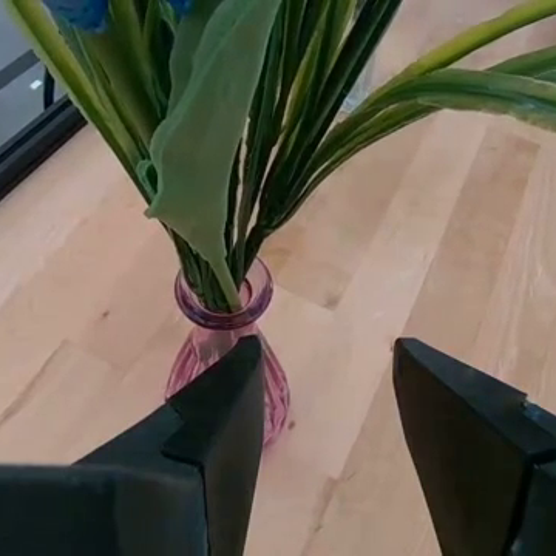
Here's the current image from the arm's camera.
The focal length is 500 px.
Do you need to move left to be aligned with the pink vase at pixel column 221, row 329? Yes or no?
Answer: yes
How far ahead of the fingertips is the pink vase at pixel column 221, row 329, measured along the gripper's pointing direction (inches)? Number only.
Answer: 2.2
